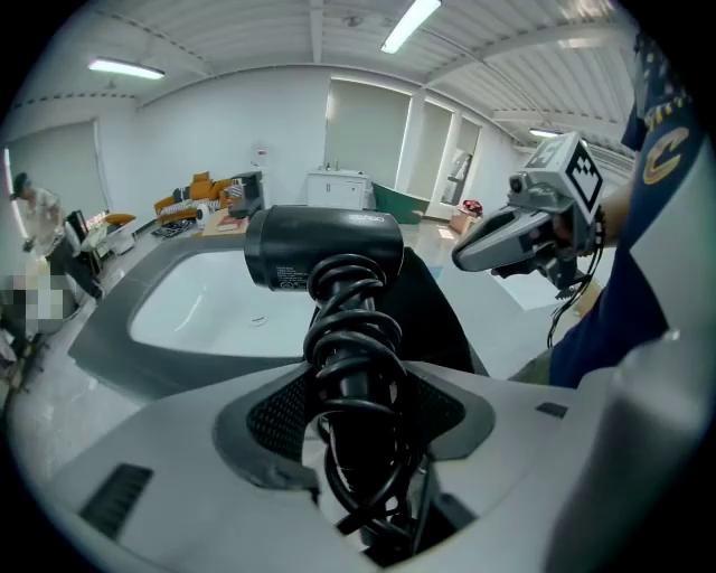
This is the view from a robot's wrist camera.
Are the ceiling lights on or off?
They are on

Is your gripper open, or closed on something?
Closed on a black handle

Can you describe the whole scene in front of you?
A black hair dryer with its cord coiled around the handle is right in front of me, with a white surface framed in grey behind it. A person in dark blue clothing on the right holds a grey device with black-and-white square markers, and another person is on the far left. The room has white walls, lit ceiling lights, a white cabinet and a pile of orange and other items at the back.

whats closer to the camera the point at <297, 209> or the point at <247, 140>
That would be the point at <297, 209>.

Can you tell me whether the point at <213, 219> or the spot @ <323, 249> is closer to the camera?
The spot @ <323, 249>, I think.

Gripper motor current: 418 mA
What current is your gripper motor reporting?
My gripper motor is reporting 418 mA.

